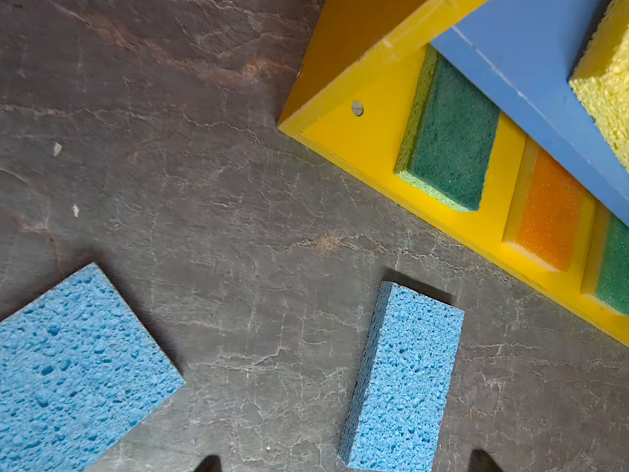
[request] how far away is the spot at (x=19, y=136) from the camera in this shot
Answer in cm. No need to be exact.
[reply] 20 cm
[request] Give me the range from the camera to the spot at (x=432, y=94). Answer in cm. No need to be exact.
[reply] 27 cm
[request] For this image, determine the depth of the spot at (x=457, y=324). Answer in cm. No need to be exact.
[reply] 29 cm
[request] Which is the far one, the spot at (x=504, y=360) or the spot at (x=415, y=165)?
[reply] The spot at (x=504, y=360)
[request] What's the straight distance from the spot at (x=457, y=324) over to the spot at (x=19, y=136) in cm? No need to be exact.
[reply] 29 cm
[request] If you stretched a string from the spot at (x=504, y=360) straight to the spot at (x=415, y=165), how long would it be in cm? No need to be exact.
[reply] 20 cm
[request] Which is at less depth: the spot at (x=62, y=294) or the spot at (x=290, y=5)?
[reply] The spot at (x=62, y=294)
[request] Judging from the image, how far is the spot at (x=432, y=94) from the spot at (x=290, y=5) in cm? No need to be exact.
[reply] 11 cm
